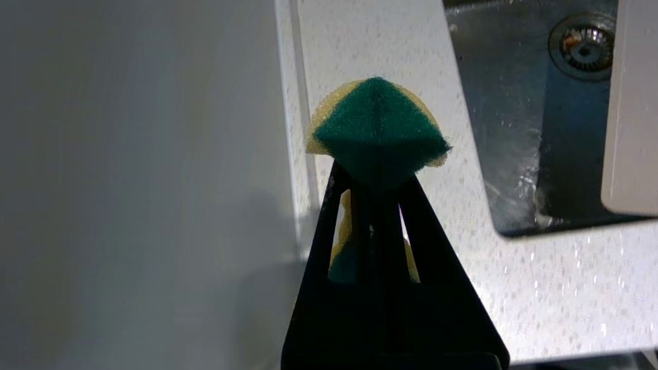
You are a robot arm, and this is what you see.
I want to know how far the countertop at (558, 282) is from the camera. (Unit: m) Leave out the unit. 0.343
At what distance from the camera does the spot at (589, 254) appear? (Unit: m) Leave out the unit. 0.343
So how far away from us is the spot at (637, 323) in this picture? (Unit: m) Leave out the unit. 0.327
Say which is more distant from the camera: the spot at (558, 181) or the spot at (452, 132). spot at (558, 181)
